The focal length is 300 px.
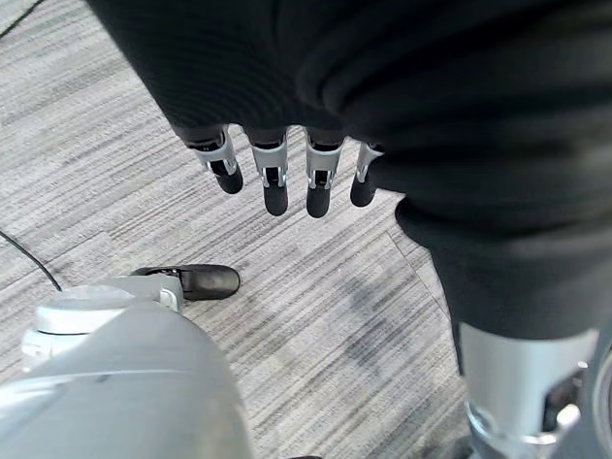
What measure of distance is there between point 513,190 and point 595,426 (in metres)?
0.46

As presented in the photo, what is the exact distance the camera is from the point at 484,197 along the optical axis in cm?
5.3

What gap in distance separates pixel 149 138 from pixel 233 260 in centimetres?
25.2

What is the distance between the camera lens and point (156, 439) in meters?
0.13

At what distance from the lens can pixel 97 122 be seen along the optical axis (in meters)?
0.52

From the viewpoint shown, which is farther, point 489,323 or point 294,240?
point 294,240

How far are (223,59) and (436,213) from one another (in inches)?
2.09

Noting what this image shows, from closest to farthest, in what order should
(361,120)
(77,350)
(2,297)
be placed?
(361,120) → (77,350) → (2,297)

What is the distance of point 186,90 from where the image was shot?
74 millimetres

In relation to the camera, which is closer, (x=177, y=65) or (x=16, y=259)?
(x=177, y=65)

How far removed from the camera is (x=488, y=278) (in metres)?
0.06

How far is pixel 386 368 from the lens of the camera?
1.835ft

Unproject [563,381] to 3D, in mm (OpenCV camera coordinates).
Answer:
(71, 42, 80)

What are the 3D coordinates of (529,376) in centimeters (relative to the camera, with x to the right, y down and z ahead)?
(6.0, 4.0, 7.8)

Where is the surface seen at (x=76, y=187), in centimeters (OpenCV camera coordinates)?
(-36.8, -6.6, 50.2)

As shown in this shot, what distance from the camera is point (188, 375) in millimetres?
179

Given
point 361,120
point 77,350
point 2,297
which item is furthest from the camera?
point 2,297

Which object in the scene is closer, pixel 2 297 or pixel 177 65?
pixel 177 65

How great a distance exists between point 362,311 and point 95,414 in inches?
19.05

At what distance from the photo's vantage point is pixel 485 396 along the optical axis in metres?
0.09

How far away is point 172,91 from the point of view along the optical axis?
7.6cm

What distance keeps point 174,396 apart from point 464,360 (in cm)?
14.3

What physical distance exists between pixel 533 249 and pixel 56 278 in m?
0.60
